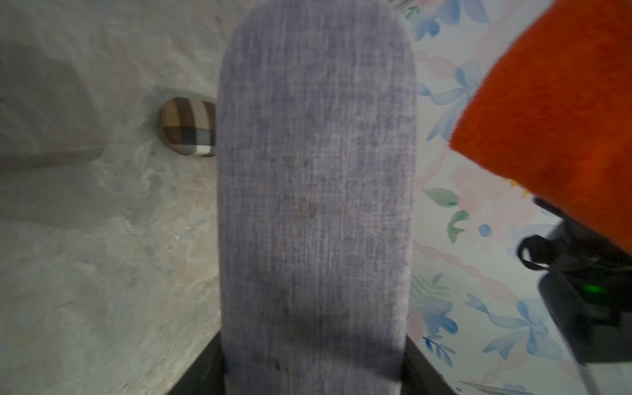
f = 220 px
Question: Is point x=392, y=349 nearer to the point the photo was taken from than point x=150, y=196? Format: JSON
Answer: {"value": true}

Question: Estimate depth: point x=299, y=194. Use centimeters. Format: JSON
Answer: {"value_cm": 6.0}

Question: What's farther from the viewpoint: point x=206, y=43 or point x=325, y=253? Format: JSON
Answer: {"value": "point x=206, y=43"}

Question: What's the depth to point x=143, y=74? Use centimeters. Format: JSON
Answer: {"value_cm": 25.0}

Question: Depth reading at point x=91, y=72? Use centimeters. Format: JSON
Answer: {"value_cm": 21.0}

